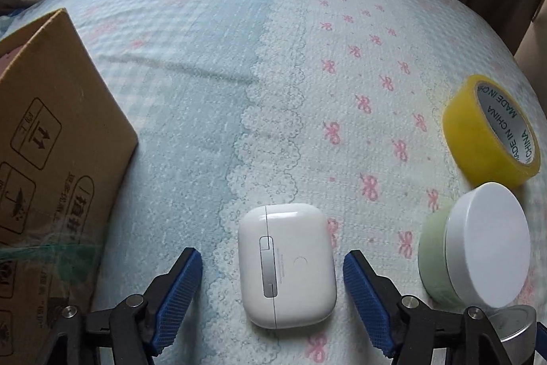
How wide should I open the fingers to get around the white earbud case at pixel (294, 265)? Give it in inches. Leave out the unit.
1.6

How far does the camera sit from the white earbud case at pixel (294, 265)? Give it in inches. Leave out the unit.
4.0

